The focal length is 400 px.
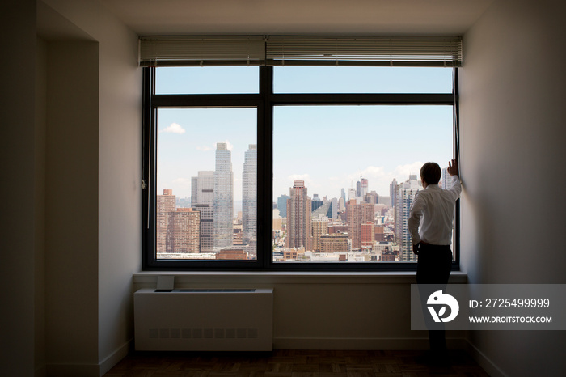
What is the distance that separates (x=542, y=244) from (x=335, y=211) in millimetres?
1672

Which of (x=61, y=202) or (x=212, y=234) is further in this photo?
(x=212, y=234)

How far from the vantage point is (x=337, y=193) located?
3.63m

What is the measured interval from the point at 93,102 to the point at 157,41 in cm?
102

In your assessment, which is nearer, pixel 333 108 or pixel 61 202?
pixel 61 202

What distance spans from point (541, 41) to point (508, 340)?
193cm

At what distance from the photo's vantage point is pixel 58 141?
9.42 feet

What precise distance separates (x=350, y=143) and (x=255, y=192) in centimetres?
98

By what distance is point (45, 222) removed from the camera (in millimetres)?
2865

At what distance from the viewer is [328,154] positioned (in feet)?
12.0

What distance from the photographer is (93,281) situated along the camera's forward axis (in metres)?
2.86

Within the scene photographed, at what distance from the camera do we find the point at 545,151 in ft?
7.50

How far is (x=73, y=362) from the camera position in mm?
2867

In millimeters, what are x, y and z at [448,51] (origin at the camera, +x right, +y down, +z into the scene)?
(1467, -1216, 3516)

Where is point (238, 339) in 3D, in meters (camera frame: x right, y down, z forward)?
(-0.36, 1.24, 3.25)

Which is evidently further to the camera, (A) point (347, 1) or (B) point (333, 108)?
(B) point (333, 108)

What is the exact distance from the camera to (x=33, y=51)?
2107 millimetres

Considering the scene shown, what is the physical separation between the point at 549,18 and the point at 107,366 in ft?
12.2

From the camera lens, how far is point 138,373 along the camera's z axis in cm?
293

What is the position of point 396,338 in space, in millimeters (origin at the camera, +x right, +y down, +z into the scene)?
(962, 1270, 3355)

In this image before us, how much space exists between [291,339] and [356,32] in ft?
8.91
